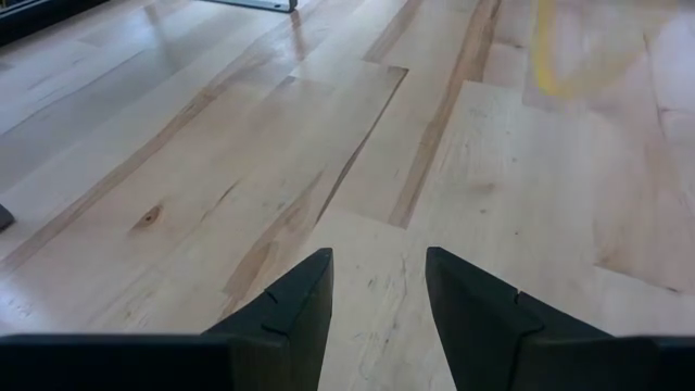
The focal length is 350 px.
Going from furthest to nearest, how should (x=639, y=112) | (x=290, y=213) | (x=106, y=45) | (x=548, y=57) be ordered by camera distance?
(x=106, y=45) > (x=548, y=57) > (x=639, y=112) > (x=290, y=213)

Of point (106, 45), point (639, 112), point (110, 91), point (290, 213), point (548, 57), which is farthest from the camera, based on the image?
point (106, 45)

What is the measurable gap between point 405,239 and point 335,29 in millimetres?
245

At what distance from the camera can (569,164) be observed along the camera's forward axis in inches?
8.03

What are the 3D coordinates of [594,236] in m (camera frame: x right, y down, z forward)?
(0.119, 0.018, 0.170)

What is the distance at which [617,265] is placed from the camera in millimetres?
159

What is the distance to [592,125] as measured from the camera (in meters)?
0.228

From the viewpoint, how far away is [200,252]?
0.548ft

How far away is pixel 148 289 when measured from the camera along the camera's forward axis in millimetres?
155

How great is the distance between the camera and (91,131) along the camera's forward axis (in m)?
0.232

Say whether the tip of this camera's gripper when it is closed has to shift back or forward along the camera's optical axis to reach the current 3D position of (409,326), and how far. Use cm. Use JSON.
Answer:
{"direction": "forward", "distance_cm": 3.3}

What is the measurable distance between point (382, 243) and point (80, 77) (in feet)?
0.926

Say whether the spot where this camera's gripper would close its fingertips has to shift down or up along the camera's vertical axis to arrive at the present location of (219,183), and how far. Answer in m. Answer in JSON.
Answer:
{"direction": "up", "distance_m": 0.028}

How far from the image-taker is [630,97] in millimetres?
250

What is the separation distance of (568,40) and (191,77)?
32.5 centimetres

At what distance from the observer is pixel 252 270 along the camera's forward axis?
6.31 inches

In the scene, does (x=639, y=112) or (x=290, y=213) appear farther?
(x=639, y=112)

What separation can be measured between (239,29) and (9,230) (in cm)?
24.7

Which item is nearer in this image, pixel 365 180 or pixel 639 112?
pixel 365 180

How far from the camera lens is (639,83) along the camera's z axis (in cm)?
26.2

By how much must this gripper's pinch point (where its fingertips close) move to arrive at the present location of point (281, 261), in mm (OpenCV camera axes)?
(-42, 10, 54)

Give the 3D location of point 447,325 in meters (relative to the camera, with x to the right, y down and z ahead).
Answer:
(0.025, 0.032, 0.090)

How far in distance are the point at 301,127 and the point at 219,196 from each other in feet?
0.234

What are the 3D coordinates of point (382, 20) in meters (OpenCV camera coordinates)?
(0.032, -0.176, 0.343)

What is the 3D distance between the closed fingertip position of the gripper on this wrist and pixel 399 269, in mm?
53

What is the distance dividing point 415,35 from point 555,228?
224mm

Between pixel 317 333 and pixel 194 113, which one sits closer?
pixel 317 333
